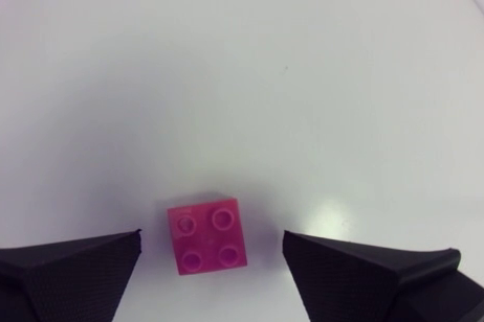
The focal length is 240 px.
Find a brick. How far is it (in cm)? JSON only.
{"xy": [206, 235], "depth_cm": 10.6}
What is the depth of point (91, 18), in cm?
13.4
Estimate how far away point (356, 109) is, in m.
0.126
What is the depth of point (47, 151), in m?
0.127
